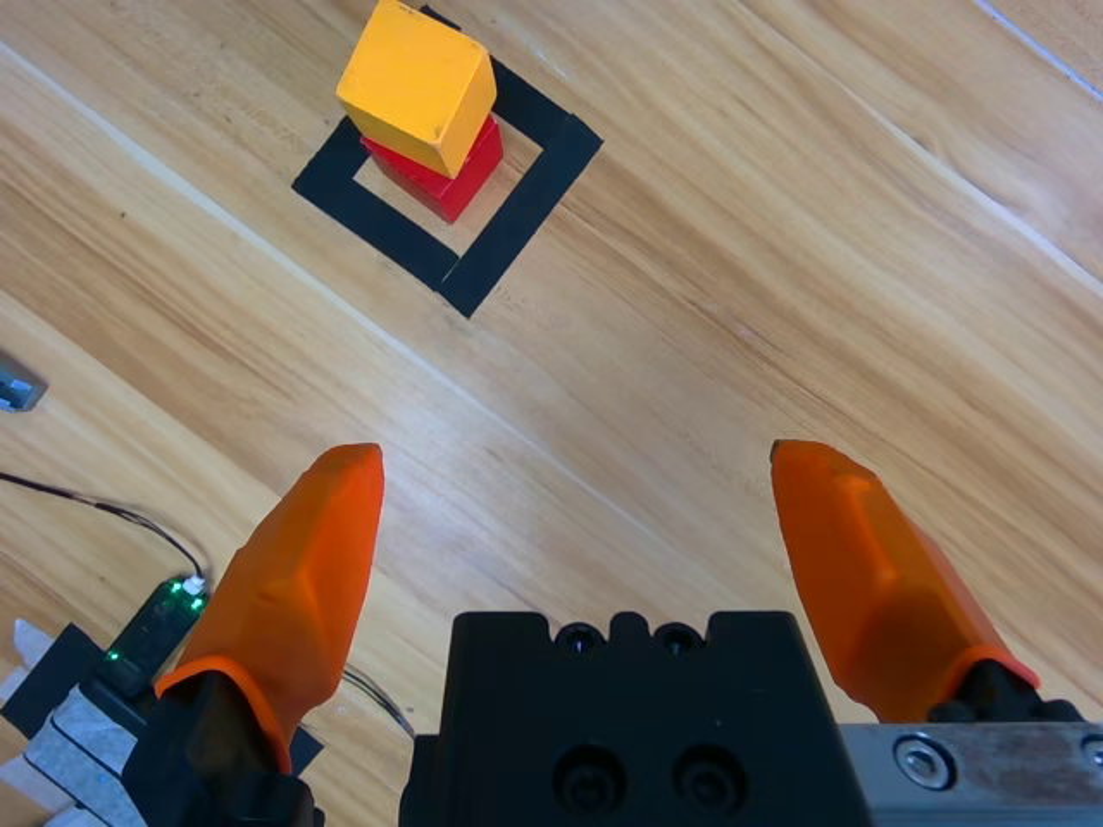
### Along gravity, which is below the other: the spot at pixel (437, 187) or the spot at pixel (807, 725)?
The spot at pixel (437, 187)

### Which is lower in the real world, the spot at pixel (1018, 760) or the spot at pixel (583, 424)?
The spot at pixel (583, 424)

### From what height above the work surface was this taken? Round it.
31 centimetres

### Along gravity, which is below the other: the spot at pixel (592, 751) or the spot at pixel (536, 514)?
The spot at pixel (536, 514)

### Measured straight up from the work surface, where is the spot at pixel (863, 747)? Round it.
24 centimetres

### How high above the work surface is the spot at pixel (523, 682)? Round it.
24 centimetres

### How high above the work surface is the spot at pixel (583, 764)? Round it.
25 centimetres

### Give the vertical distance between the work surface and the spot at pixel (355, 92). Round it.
8 centimetres

